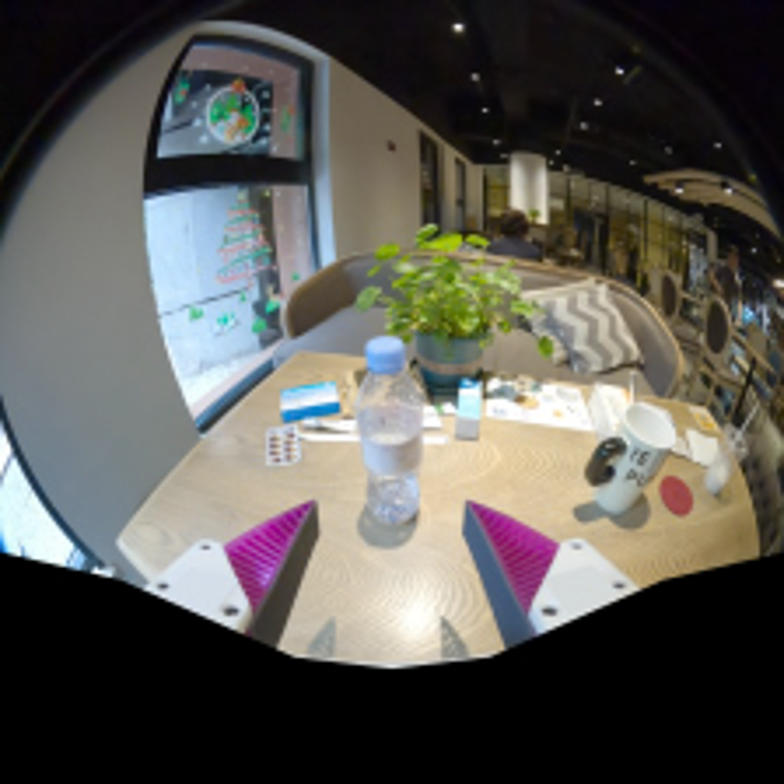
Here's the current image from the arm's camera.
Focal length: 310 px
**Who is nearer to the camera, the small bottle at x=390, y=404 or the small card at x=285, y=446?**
The small bottle is nearer the lens.

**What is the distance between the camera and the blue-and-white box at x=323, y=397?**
The blue-and-white box at x=323, y=397 sits about 52.9 cm away.

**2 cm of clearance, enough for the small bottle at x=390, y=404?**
No

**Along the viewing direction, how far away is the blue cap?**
Close to 24.4 cm.

